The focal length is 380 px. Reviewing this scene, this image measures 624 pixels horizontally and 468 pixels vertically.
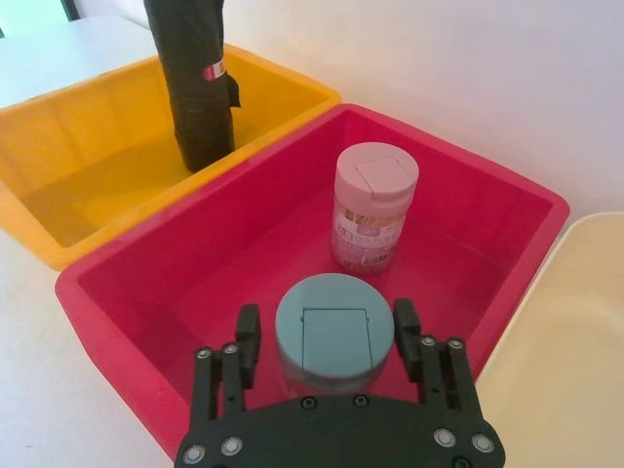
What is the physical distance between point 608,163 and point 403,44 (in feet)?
0.597

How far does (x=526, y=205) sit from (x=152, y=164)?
30.0 centimetres

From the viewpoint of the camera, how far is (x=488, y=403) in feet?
0.706

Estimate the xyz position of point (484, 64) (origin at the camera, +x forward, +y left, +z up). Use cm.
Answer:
(29.1, -13.0, 13.0)

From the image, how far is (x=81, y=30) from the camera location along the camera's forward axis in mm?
543

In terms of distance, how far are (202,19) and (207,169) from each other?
10.0 cm

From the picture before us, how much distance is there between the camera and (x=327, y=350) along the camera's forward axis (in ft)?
0.483

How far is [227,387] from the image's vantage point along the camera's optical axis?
0.136 metres

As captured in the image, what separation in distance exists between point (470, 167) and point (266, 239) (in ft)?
0.495

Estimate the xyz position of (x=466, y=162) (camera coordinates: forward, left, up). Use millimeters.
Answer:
(253, -101, 48)

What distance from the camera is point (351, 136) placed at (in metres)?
0.303

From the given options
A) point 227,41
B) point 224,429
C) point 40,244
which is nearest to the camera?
point 224,429

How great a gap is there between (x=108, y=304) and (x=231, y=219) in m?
0.088

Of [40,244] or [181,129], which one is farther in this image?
[181,129]

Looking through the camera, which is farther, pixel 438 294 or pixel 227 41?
pixel 227 41

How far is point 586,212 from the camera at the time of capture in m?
0.295

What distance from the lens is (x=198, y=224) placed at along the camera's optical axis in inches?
9.11

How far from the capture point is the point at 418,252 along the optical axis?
0.285 meters

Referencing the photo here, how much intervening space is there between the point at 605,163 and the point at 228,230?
27.2cm

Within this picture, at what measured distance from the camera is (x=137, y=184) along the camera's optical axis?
324mm

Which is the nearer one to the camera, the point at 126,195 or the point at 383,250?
the point at 383,250

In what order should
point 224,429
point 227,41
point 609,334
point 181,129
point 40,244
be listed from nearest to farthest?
point 224,429 < point 40,244 < point 609,334 < point 181,129 < point 227,41

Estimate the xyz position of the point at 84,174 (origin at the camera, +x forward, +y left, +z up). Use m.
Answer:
(0.329, 0.199, 0.052)
